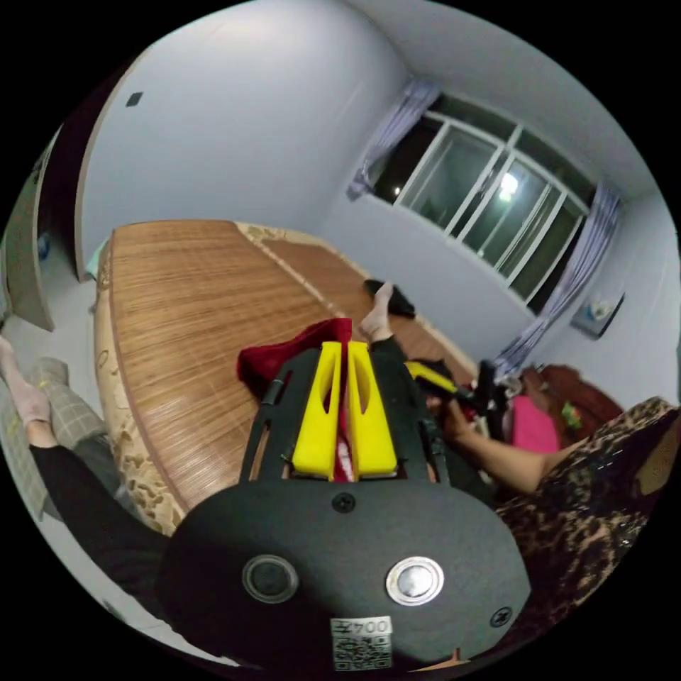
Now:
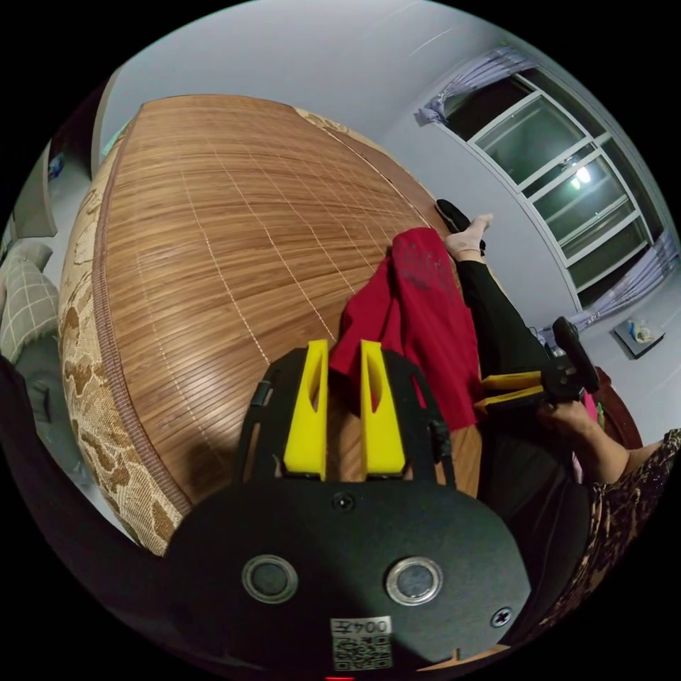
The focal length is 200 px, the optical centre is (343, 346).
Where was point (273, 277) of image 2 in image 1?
[218, 411]
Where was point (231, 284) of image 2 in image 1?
[199, 418]
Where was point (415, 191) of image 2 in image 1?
[344, 280]
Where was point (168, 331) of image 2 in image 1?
[177, 442]
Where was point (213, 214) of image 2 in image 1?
[184, 378]
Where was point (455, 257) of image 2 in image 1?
[371, 338]
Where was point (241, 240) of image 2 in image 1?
[201, 392]
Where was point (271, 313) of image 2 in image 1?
[218, 430]
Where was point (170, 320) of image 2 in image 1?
[177, 437]
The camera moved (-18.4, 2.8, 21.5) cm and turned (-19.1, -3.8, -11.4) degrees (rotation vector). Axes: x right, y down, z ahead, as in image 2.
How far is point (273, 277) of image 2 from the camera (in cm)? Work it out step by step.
In image 1: (218, 411)
Lens distortion: too large to triangulate
Depth ≈ 19.3 cm
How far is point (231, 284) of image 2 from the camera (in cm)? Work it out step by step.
In image 1: (199, 418)
Lens distortion: too large to triangulate
Depth ≈ 16.3 cm
